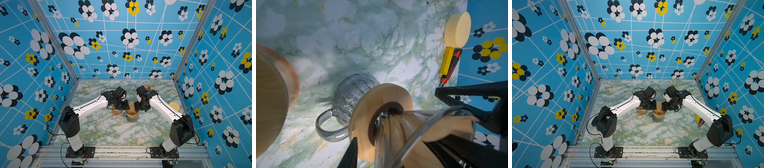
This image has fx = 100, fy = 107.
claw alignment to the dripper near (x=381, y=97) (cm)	right 1.6, up 2.1
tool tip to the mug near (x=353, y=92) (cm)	8.5
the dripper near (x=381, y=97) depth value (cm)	11.9
